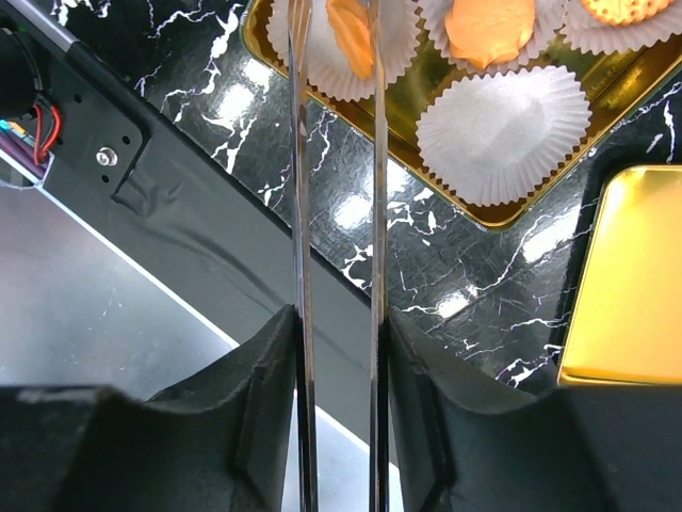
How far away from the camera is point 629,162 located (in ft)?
0.779

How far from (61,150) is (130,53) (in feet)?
0.320

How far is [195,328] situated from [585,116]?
0.333 metres

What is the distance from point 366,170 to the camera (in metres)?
0.273

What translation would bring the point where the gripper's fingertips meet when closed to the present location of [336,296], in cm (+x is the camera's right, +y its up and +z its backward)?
(-0.5, -0.8, -17.7)

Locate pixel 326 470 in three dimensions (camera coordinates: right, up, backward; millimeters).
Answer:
(-20, -223, -440)

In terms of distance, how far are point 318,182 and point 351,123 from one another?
0.237ft

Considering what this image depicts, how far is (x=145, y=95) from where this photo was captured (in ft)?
0.917

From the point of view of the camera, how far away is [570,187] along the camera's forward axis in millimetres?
251

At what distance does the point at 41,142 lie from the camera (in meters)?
0.306

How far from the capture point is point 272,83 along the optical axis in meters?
0.258

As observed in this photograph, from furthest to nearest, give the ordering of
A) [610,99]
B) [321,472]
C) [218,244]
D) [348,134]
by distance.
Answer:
[321,472]
[218,244]
[348,134]
[610,99]

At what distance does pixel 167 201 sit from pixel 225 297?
0.090 metres

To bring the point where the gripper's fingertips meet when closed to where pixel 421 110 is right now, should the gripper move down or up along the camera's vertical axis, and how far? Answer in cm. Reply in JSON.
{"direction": "up", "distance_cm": 10.0}

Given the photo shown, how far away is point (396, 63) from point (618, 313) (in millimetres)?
224

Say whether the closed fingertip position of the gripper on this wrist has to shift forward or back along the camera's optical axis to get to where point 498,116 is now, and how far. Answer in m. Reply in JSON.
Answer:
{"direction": "forward", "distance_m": 0.064}

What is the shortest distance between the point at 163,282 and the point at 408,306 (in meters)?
0.208

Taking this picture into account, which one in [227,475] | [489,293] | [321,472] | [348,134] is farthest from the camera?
[321,472]

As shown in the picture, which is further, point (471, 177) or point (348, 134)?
point (348, 134)

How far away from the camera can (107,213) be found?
0.332 m

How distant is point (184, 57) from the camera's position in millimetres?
261

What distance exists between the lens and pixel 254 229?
31.2 centimetres

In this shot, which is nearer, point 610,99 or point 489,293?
point 610,99

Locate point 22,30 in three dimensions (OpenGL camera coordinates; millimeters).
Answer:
(-207, 147, -266)

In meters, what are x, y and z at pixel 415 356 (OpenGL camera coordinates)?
(0.016, -0.022, -0.096)

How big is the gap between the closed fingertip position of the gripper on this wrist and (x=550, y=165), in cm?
14.2

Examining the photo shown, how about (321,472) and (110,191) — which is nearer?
(110,191)
